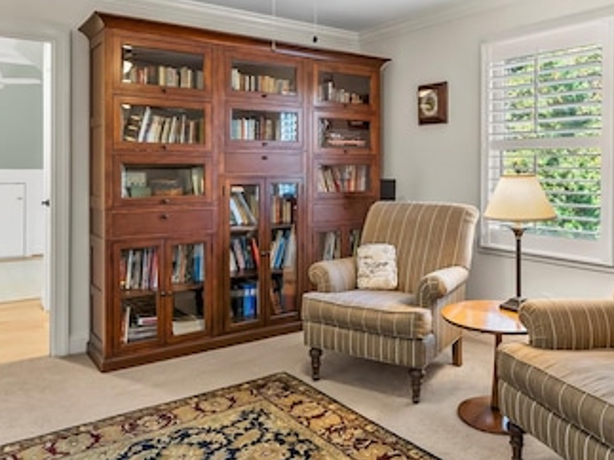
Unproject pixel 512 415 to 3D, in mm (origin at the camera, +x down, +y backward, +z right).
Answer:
(759, -2295, 853)

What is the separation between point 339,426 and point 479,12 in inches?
117

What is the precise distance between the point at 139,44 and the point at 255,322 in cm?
208

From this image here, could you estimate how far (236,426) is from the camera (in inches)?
109

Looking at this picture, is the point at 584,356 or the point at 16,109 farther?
the point at 16,109

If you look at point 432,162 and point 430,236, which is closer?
point 430,236

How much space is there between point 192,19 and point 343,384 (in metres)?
2.86

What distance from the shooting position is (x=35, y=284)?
242 inches

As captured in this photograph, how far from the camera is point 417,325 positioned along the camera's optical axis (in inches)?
115

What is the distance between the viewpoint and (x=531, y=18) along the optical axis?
11.6ft

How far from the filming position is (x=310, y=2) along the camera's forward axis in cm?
410

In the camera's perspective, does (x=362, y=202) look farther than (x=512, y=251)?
Yes

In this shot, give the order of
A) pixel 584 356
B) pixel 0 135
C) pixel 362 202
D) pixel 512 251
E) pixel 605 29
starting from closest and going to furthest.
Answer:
pixel 584 356, pixel 605 29, pixel 512 251, pixel 362 202, pixel 0 135

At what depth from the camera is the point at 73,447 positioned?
261 centimetres

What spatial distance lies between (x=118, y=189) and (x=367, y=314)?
175cm

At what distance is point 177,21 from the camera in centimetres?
411

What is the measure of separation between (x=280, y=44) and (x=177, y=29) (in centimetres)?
76

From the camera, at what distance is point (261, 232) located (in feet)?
13.7

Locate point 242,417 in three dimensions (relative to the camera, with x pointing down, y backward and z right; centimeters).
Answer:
(92, -286, -31)

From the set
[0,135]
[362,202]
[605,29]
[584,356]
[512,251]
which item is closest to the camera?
[584,356]

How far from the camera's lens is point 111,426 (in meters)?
2.81

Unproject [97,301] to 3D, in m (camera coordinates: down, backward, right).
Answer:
(0.45, -3.76, -1.35)

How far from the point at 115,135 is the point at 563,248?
2942 mm
